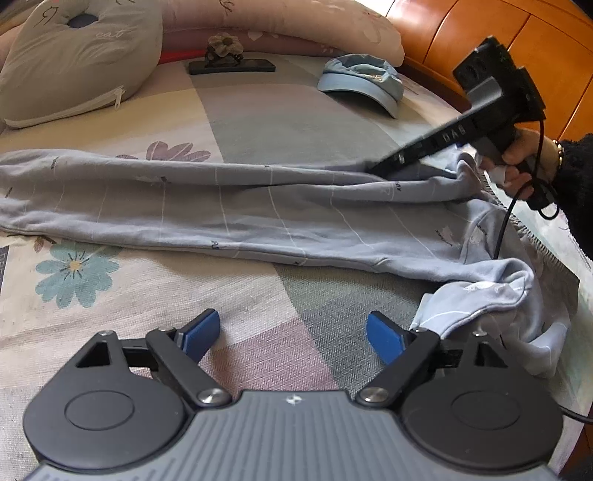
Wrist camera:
**what depth is the patchwork bedspread @ [259, 122] at
Answer in centimeters.**
29.7

**what depth is the light blue cap @ [361, 83] at
Answer in centimeters.**
39.2

**what depth is the pale blue-grey trousers @ [230, 211] at
Answer in centimeters.**
19.9

**what depth is point [366, 90] at
Answer in centimeters.**
38.2

**what depth is point [235, 392] at
Answer in centimeters.**
12.6

**what depth is point [196, 25] at
Answer in centimeters.**
41.4

**Identify the one closer to the camera: point [379, 38] or point [138, 144].**
point [138, 144]

**Along the viewing direction, how far away is point [201, 48]? Answer in centimeters.**
46.6

